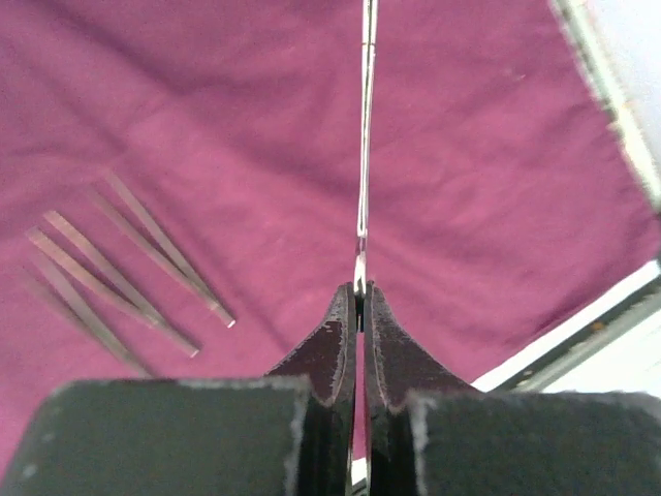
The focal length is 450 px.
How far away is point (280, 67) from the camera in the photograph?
11.37 inches

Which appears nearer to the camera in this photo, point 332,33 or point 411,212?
point 332,33

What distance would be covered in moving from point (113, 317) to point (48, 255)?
0.058 m

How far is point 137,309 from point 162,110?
13.6cm

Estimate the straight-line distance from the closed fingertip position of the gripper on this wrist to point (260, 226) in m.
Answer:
0.175

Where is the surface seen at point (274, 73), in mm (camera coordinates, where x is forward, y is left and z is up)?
(290, 36, 112)

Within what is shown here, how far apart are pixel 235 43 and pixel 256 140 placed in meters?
0.060

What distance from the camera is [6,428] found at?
336 millimetres

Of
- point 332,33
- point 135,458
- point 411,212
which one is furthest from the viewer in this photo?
point 411,212

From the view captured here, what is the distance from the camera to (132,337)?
1.065 feet

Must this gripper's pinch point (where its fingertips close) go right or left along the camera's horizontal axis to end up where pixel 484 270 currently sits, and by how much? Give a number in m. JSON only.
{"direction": "right", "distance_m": 0.106}

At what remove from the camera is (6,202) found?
300 millimetres

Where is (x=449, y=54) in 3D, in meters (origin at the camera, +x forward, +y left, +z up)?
(0.292, -0.080, 0.130)

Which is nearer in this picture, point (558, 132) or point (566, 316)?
point (558, 132)

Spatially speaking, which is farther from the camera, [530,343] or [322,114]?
[530,343]

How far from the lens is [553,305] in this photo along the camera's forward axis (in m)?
0.337

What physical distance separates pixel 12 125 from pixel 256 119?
14.9cm

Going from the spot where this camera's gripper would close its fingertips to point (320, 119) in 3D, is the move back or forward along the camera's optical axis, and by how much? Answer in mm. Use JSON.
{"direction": "forward", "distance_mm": 148}

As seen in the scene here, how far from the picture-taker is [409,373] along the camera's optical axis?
0.078m

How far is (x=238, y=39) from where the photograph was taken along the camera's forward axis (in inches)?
11.18

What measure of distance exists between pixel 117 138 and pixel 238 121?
7.7 cm

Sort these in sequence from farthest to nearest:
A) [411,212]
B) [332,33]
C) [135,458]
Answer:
[411,212]
[332,33]
[135,458]

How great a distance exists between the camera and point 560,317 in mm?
340

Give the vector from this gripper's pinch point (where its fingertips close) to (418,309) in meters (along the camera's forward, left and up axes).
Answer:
(0.182, -0.057, -0.029)

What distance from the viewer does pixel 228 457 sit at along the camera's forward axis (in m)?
0.031

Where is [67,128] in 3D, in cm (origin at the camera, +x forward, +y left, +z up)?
(29.2, 16.5, 7.5)

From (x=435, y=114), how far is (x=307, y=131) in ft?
0.290
